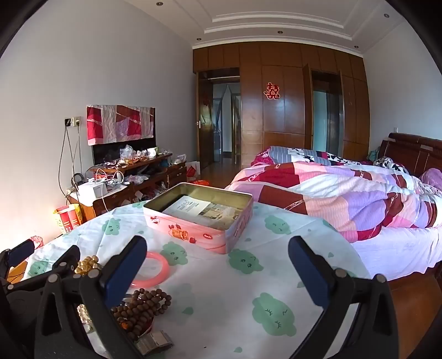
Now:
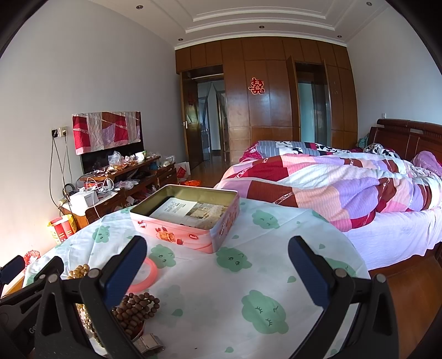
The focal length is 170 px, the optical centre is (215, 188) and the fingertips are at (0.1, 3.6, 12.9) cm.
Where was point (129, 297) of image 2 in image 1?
[139, 292]
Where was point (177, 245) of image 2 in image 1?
[190, 244]
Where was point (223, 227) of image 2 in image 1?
[237, 229]
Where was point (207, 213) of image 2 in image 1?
[220, 214]
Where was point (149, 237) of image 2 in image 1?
[161, 233]
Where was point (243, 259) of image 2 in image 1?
[255, 262]
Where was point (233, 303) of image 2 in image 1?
[243, 304]
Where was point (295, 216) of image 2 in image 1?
[306, 223]
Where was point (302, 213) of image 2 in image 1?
[312, 221]
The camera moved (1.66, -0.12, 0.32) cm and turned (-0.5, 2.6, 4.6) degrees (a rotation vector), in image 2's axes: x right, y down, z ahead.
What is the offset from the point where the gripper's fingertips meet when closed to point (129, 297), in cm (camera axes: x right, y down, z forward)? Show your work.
Same point in image 1: (139, 292)
Lens distortion: too large to triangulate
Estimated depth ~ 14.4 cm
Right of the camera ~ -9.7 cm
Down from the camera ~ 12.3 cm
Offset = (right, down, depth) - fingertips = (-9.7, 12.3, 14.4) - (0.1, 3.6, 12.9) = (-9.8, 8.7, 1.5) cm
Between the fingers? no
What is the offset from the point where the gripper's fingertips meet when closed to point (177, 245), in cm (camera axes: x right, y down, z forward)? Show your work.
Same point in image 1: (190, 244)
Lens distortion: small
Without the rotation = (190, 244) rotated by (0.5, -2.6, -4.6) degrees = (187, 245)
Parallax in x = 187 - 177 = 10 px
Pixels from centre = 187 - 215 = -28 px
Depth = (focal length * move right - pixels from centre * move ahead) / parallax = (170 * 1.66 - (-28) * 0.32) / 10 = (282.2 - (-8.96)) / 10 = 291.16 / 10 = 29.1 cm
Right of the camera ~ -6.9 cm
Down from the camera ~ 10.5 cm
Offset = (right, down, depth) - fingertips = (-6.9, 10.5, 29.1) - (0.1, 3.6, 12.9) = (-7.0, 6.9, 16.2) cm
Between the fingers? no
